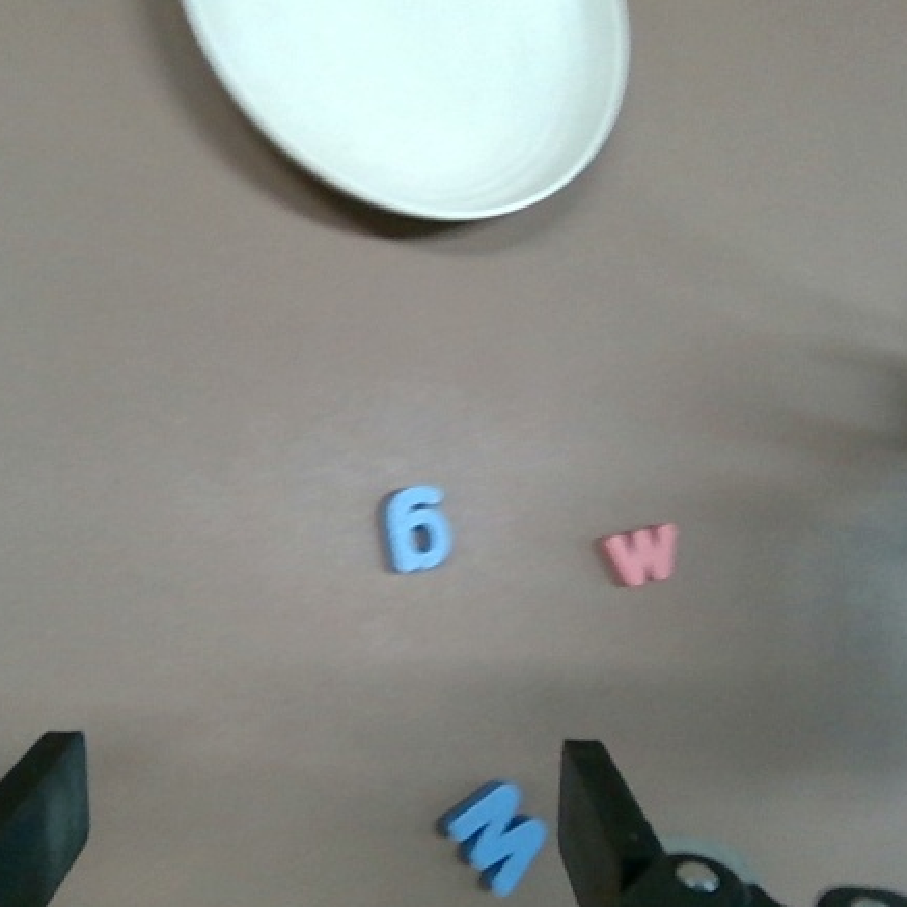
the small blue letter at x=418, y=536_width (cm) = 2.6
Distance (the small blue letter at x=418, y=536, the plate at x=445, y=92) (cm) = 19.2
